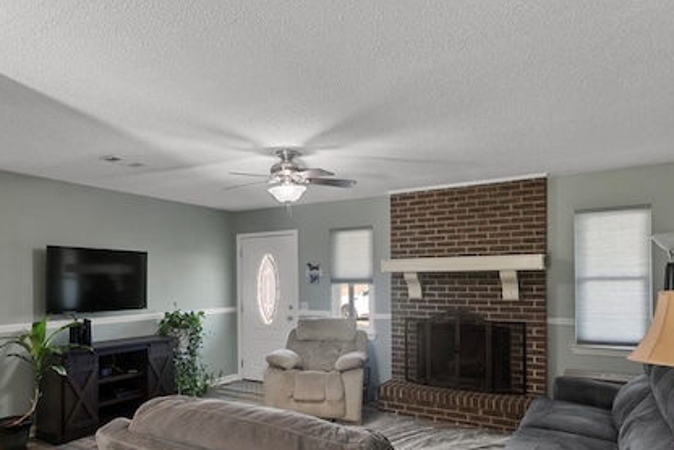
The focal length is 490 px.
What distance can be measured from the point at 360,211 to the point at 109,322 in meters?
3.08

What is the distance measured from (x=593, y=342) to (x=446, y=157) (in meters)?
2.25

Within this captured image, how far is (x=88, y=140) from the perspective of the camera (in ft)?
10.9

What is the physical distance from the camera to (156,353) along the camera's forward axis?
5.01 m

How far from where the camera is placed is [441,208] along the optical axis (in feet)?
17.6

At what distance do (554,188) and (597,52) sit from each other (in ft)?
9.25

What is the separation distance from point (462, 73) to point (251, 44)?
100 cm

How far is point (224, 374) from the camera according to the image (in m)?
6.43

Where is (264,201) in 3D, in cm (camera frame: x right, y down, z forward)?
(-91, -28, 609)

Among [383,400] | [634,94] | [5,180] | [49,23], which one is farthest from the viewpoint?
[383,400]

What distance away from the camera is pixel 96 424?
428cm

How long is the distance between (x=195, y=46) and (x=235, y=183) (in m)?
2.95

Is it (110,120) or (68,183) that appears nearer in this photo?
(110,120)

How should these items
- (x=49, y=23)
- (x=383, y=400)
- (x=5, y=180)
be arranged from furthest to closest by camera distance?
(x=383, y=400)
(x=5, y=180)
(x=49, y=23)

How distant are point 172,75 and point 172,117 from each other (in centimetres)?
61

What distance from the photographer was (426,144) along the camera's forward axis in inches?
144

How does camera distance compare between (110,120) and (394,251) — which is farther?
(394,251)

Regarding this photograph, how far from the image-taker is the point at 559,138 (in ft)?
11.8

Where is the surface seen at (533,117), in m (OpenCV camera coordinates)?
(1.18, -0.64, 3.11)

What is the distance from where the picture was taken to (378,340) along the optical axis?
5.67 m

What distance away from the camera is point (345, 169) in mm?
4407

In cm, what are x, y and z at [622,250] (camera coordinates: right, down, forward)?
(253, 24, 455)
